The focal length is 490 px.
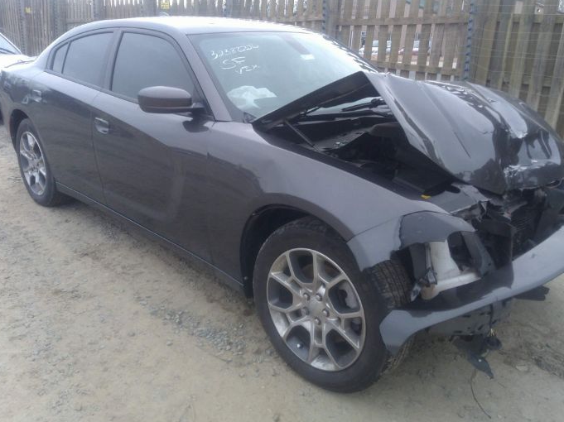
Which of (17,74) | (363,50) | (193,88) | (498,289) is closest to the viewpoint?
(498,289)

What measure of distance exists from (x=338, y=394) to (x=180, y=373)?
2.67ft

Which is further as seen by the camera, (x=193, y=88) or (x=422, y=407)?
(x=193, y=88)

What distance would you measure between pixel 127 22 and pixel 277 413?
2.90 meters

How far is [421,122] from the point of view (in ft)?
7.55

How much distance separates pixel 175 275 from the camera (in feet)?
11.5

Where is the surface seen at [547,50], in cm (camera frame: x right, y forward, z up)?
(288, 523, 174)

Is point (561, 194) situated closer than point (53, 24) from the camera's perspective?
Yes

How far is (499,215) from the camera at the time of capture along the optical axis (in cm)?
220

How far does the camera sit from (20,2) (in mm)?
14520

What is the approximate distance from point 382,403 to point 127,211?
2166 mm

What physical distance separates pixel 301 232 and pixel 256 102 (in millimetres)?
976

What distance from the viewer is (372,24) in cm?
663

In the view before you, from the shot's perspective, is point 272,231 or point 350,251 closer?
point 350,251

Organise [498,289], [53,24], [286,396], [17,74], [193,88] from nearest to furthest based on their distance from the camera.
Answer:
[498,289], [286,396], [193,88], [17,74], [53,24]

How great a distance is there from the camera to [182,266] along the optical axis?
144 inches

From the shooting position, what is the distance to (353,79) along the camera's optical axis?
7.99 feet

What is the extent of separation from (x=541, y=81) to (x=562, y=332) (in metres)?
3.53

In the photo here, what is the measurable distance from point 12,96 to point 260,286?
357 centimetres

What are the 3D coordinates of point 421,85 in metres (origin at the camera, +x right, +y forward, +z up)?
(0.74, 2.56, 0.66)

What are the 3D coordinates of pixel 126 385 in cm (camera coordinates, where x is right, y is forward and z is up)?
(-78, 247, -87)

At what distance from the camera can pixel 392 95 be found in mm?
2356

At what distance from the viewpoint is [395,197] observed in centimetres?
207
